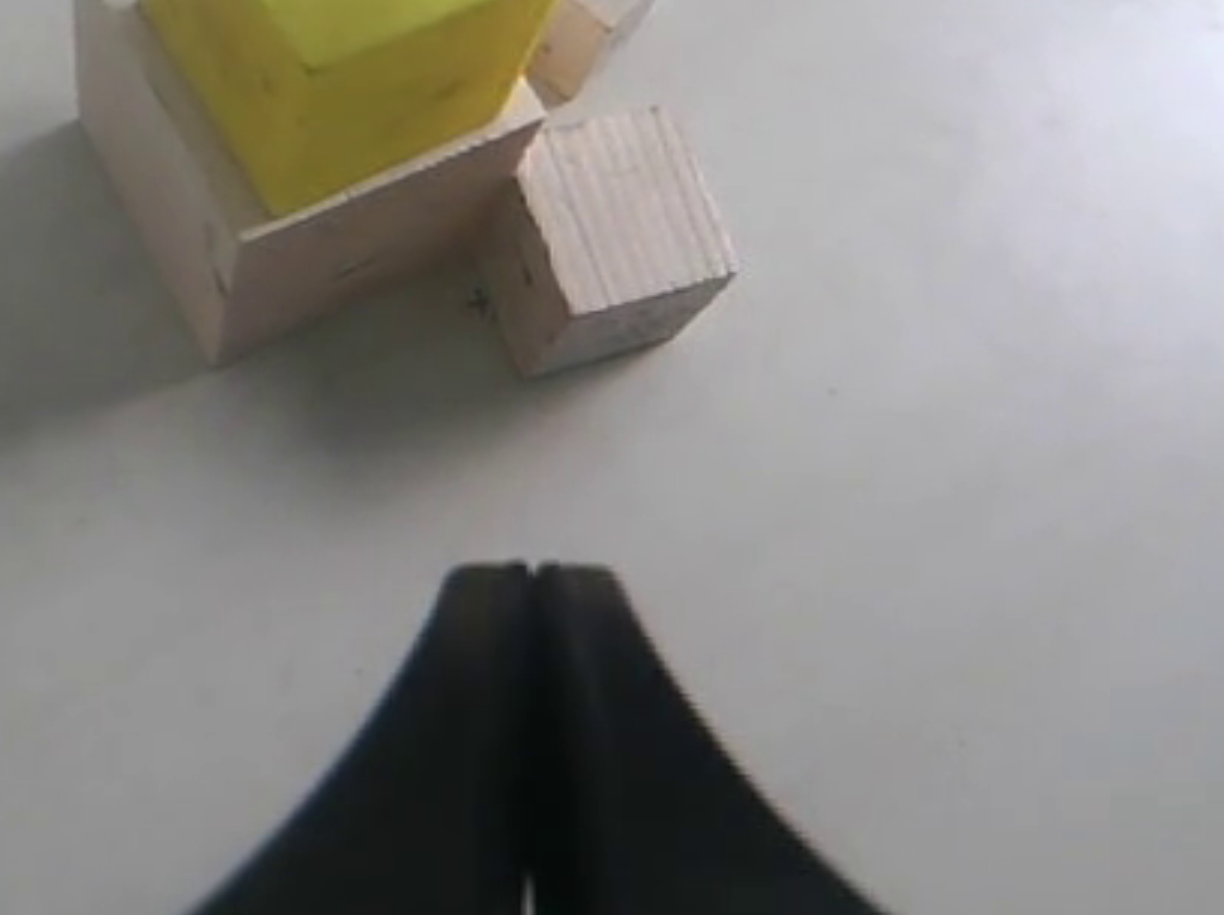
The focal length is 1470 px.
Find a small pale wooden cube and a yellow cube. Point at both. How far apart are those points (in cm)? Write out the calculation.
Small pale wooden cube: at (606, 252), depth ~ 36.3 cm
Yellow cube: at (345, 37), depth ~ 26.4 cm
Gap in the image plane ~ 6.3 cm
Depth gap = 36.3 - 26.4 = 9.9 cm
Straight-line distance = sqrt(gap in the image plane**2 + depth gap**2) = sqrt(6.3**2 + 9.9**2) = 11.7 cm
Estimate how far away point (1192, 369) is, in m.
0.46
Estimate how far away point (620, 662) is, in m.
0.10
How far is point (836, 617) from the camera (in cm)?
39.5
